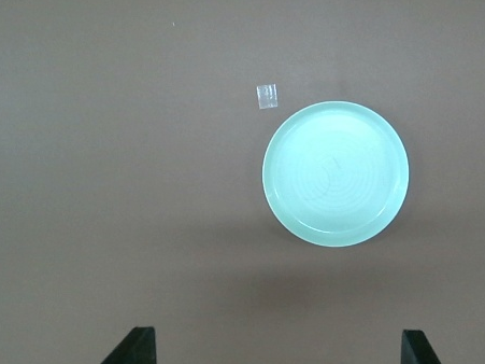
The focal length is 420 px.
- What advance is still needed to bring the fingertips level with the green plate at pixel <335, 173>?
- 38.1 centimetres
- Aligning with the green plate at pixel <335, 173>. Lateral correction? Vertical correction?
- Right: 4.6 centimetres / up: 4.0 centimetres
